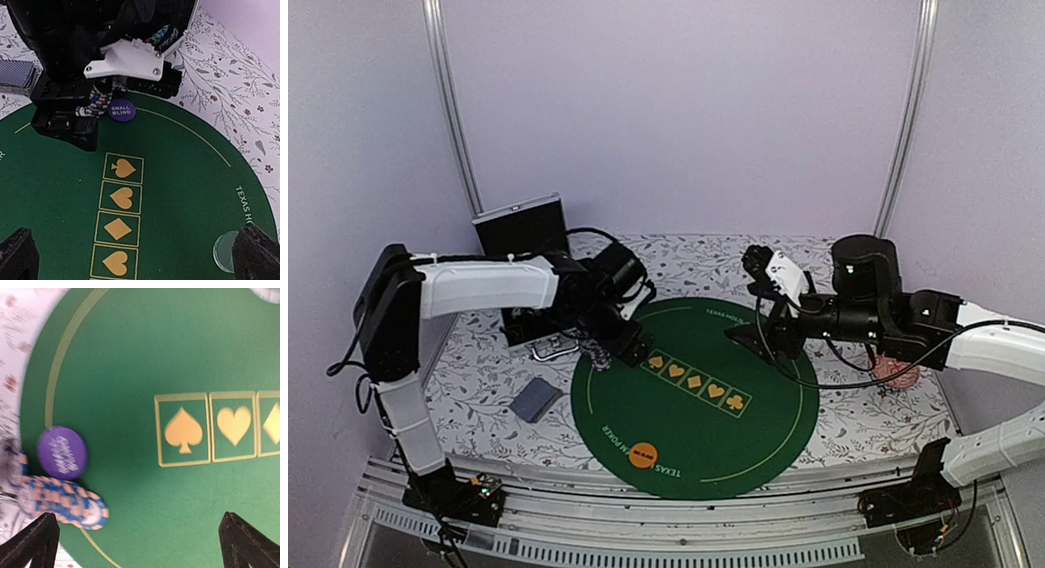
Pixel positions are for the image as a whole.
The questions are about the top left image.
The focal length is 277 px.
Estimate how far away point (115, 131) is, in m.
0.43
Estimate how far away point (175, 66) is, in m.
0.56
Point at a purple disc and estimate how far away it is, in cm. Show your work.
Pixel: (122, 111)
Edge pixels: (107, 110), (135, 110)
Span in pixels = 135 - 107 = 28 px
True span ≈ 4.7 cm
Depth = focal length × true span / span in pixels = 277 × 4.7 / 28 = 46.5 cm
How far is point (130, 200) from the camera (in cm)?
35.6
